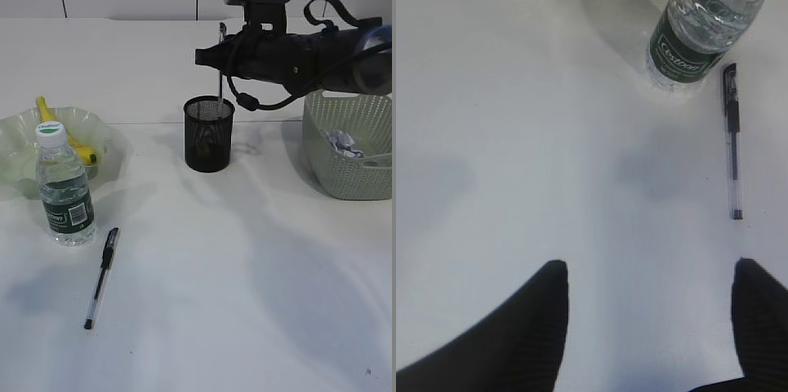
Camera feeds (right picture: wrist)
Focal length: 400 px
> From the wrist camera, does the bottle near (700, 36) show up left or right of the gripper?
right
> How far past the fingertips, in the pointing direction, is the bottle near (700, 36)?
206 millimeters
